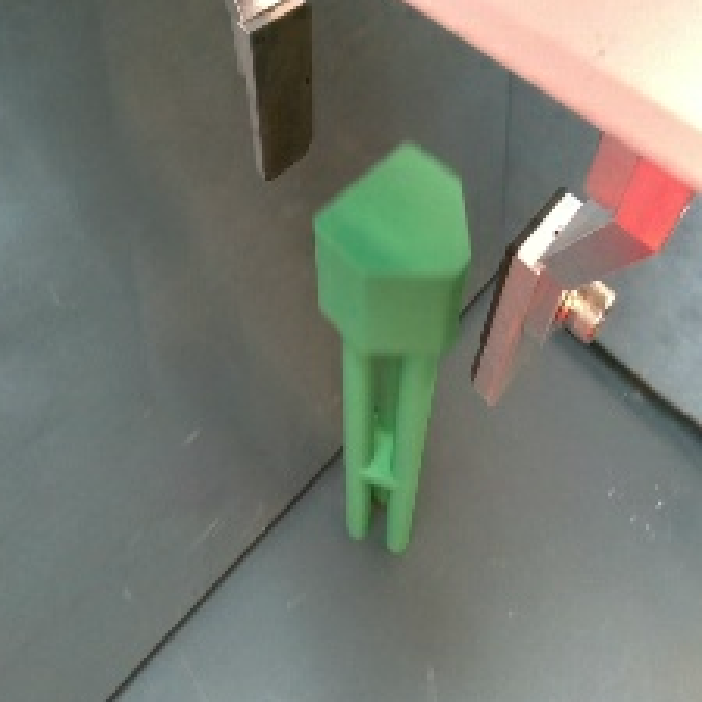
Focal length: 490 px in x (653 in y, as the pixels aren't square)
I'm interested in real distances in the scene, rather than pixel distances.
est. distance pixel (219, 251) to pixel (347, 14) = 4.7 inches
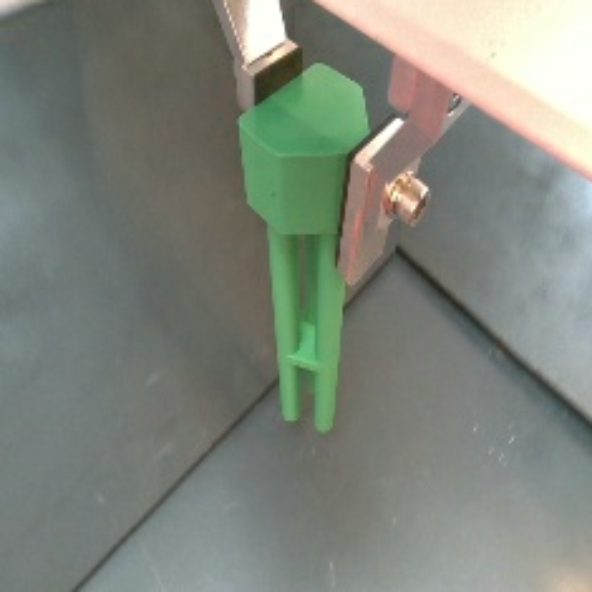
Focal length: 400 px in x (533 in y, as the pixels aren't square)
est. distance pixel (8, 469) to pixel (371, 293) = 9.9 inches
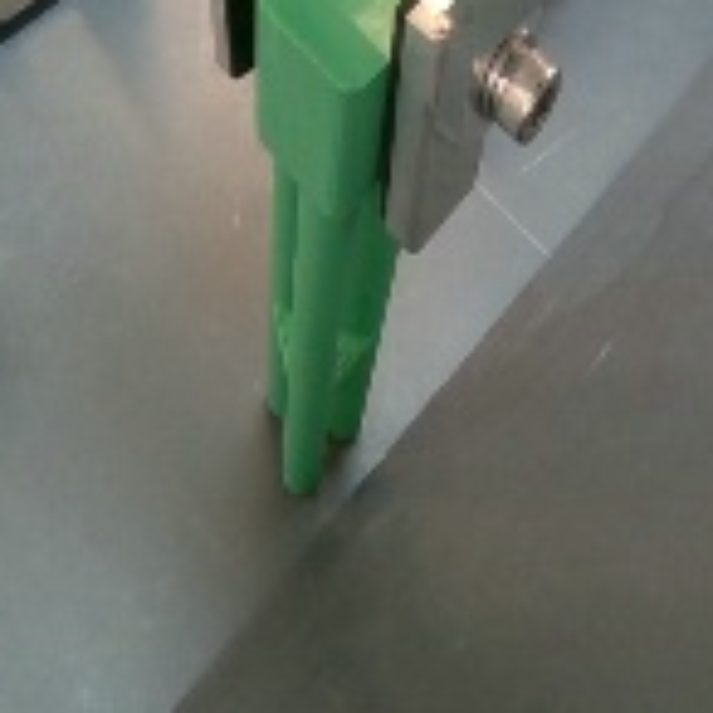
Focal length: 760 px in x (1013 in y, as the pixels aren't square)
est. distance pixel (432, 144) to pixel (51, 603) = 6.5 inches
